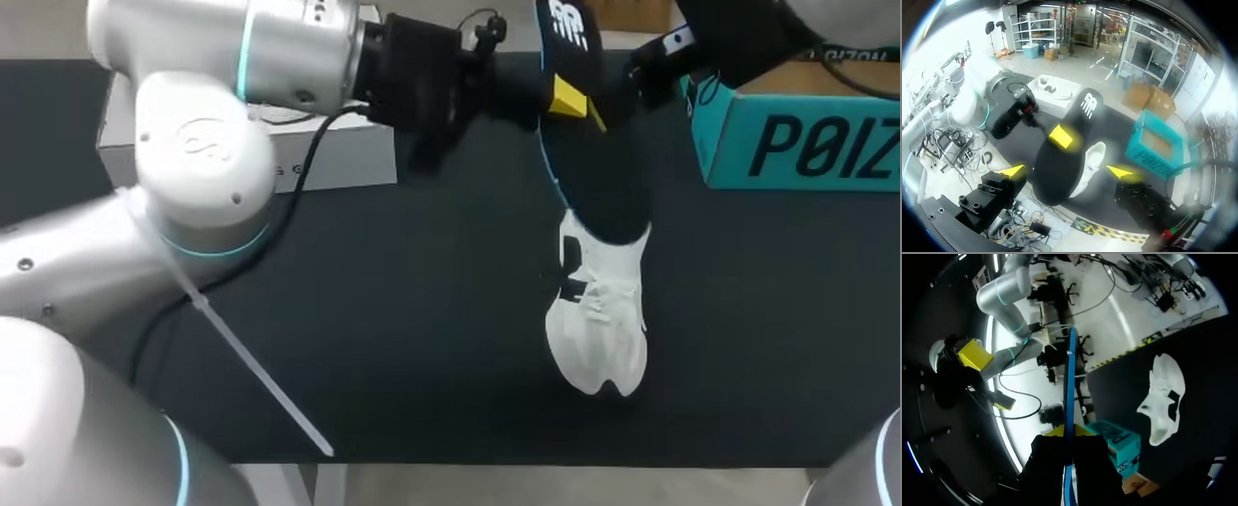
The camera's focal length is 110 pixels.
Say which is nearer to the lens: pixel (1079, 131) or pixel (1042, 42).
pixel (1079, 131)

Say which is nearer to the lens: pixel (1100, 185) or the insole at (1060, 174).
the insole at (1060, 174)

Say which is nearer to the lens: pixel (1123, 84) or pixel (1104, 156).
pixel (1104, 156)

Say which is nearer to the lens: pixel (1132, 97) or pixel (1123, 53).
pixel (1132, 97)

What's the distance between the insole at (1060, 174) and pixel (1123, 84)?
approximately 115.1 inches

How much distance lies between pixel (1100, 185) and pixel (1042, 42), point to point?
approximately 164.6 inches

